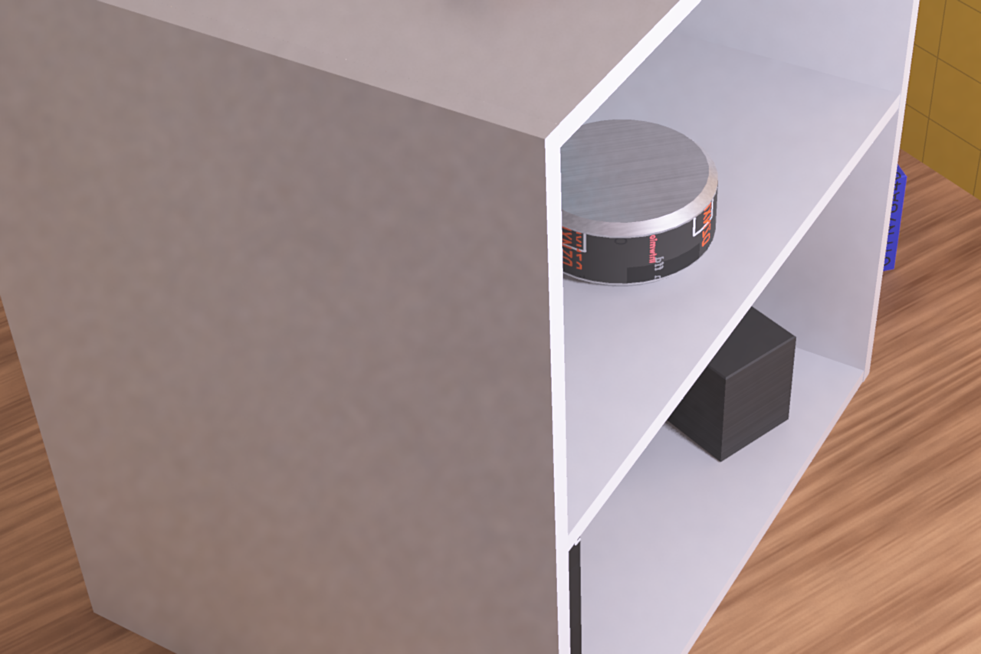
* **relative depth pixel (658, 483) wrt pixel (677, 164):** 159 millimeters.
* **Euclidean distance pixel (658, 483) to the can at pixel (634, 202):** 226 millimeters.
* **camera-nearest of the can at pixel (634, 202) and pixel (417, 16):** Pixel (417, 16).
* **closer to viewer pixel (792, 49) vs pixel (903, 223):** Pixel (792, 49).
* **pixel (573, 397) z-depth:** 714 millimeters.
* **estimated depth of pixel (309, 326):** 649 millimeters.
